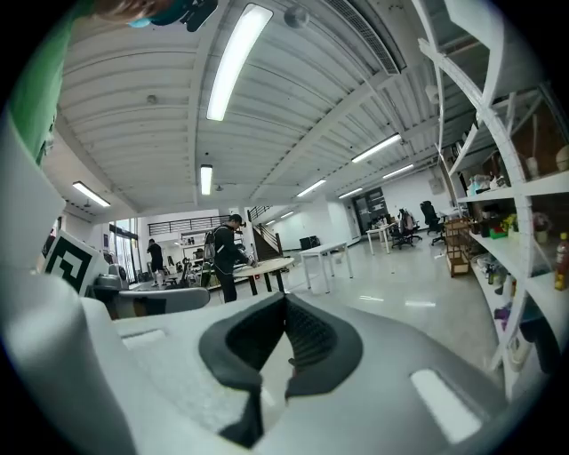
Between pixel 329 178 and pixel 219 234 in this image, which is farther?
pixel 329 178

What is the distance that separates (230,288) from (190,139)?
2.19 meters

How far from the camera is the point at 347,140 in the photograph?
2.55 m

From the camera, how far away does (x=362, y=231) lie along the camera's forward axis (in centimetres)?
527.7

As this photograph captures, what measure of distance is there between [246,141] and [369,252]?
4669 mm

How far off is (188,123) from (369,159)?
4454 millimetres

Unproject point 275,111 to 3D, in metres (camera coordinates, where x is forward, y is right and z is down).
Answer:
(1.609, -0.156, -1.727)

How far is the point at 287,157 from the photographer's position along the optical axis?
9.046ft

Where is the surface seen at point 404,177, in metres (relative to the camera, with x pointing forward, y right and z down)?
(4.081, 4.677, -2.009)

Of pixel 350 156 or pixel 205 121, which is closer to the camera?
pixel 205 121

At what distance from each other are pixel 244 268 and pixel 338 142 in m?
3.19

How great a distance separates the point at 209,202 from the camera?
13.060 feet

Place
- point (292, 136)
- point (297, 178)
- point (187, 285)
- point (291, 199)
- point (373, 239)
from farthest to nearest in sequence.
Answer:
1. point (373, 239)
2. point (291, 199)
3. point (297, 178)
4. point (187, 285)
5. point (292, 136)

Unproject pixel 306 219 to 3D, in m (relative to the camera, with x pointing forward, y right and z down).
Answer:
(5.459, 0.847, -0.332)

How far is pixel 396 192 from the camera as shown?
4402 mm

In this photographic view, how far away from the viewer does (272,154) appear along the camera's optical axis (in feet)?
8.72

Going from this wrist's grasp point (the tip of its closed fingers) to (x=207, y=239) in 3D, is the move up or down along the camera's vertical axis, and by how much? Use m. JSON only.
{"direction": "down", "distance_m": 0.100}

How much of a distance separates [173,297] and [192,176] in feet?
10.04

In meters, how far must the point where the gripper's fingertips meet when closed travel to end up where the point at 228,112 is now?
2.26

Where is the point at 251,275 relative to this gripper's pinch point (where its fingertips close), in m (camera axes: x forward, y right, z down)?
(1.467, -0.419, 0.528)

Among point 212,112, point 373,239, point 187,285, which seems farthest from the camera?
point 373,239

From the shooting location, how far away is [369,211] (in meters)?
5.07

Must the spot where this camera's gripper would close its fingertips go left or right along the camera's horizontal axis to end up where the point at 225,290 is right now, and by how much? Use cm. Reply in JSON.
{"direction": "left", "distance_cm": 82.2}

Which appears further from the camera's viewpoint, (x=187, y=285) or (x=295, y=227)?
(x=295, y=227)

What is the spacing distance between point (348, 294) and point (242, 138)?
3.12m

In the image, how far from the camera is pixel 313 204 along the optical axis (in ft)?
17.48

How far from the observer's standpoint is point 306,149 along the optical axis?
7.846 feet
